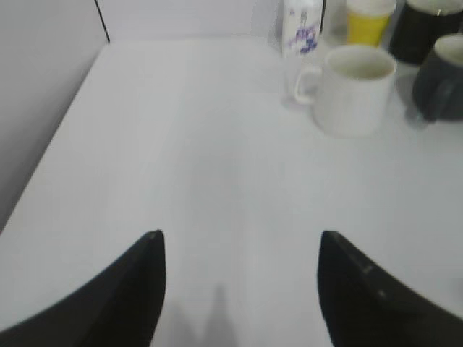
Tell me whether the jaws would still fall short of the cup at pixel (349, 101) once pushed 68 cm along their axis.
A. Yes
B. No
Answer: B
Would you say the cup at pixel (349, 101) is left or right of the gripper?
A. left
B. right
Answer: B
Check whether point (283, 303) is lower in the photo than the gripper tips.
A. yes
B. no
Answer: A
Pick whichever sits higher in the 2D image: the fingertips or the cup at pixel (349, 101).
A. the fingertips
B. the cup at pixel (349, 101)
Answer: B
